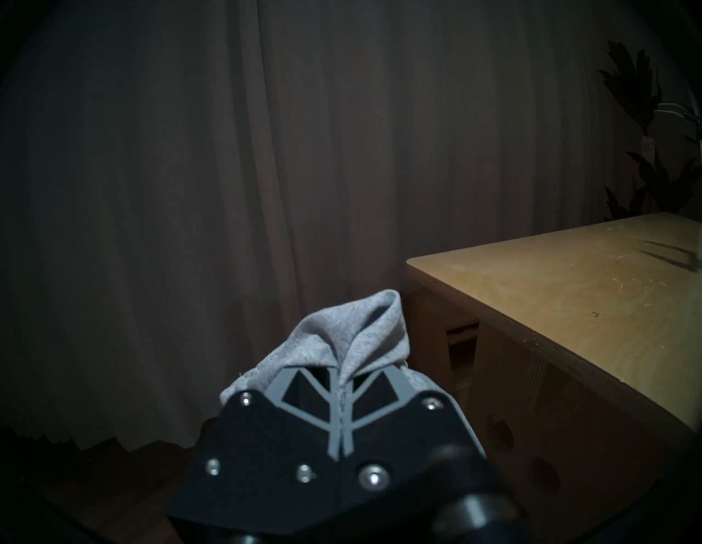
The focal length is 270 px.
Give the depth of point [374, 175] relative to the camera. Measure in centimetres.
~86.5 cm
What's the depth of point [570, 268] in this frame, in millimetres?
~287 mm
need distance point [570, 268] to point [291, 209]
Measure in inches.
~27.5 in
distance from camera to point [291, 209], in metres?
~0.802 m
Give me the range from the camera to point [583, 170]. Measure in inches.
~43.1 in
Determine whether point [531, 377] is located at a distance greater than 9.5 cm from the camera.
yes
